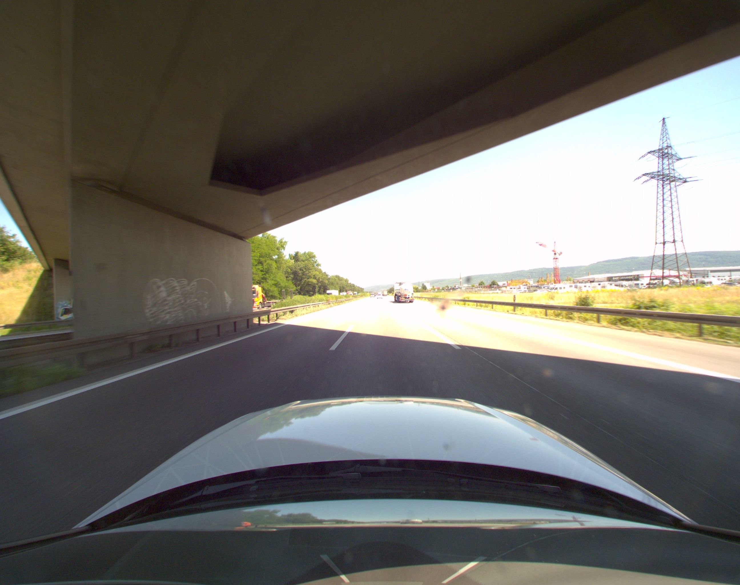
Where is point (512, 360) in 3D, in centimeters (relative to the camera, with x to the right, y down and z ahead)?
(301, 151, 608)

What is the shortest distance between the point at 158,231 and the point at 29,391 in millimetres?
6235

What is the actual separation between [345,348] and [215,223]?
9.31m

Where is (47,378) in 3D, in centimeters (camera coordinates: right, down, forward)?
(-591, 155, 500)

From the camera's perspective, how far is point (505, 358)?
6250 mm

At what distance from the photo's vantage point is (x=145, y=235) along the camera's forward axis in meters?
8.76

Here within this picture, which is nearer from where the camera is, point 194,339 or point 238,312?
point 194,339

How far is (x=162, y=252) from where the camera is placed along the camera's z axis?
9362 mm

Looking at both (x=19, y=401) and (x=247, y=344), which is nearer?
(x=19, y=401)

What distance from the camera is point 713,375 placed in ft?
16.0

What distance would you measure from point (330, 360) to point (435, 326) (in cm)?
740

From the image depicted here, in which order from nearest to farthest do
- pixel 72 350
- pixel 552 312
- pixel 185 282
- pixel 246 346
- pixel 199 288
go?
pixel 72 350
pixel 246 346
pixel 185 282
pixel 199 288
pixel 552 312

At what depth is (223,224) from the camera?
12.5 meters

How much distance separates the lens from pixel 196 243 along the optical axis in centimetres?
1120

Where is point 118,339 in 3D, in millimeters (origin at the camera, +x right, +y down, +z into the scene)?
(-6235, 1159, 6736)

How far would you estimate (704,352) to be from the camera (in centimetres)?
672

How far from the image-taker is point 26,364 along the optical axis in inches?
210

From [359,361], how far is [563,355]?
4.81 m

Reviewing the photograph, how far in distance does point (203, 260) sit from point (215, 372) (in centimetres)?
790

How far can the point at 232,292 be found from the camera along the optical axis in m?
13.8

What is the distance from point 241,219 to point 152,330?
588 centimetres

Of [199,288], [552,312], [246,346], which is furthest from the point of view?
[552,312]

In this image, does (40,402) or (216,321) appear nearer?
(40,402)
